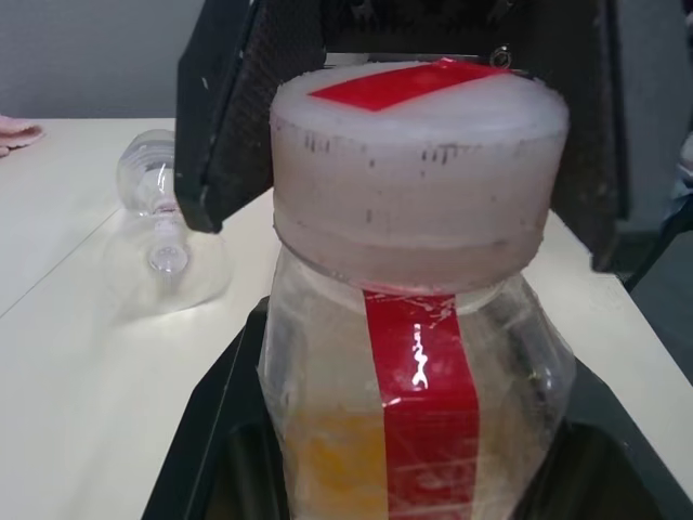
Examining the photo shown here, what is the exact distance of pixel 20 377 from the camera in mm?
236

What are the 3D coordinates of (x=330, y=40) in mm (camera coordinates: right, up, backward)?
(-4, 47, -90)

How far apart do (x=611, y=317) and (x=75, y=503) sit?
0.308m

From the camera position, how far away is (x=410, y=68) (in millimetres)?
61

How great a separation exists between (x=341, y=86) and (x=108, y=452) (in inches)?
8.33

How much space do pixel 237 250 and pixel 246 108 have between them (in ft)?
0.905

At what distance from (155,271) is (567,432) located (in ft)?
0.995

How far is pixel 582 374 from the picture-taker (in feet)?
0.222

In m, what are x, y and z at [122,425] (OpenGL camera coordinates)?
(-0.112, -0.082, -0.209)

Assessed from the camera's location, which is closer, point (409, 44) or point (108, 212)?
point (409, 44)

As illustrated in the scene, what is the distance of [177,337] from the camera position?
259 mm

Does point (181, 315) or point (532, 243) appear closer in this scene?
point (532, 243)

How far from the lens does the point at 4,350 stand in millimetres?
252

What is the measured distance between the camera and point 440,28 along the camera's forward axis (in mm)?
89

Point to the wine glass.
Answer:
(162,232)

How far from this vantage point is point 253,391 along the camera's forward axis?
0.208 ft

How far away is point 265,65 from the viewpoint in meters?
0.062

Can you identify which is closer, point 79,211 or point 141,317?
point 141,317
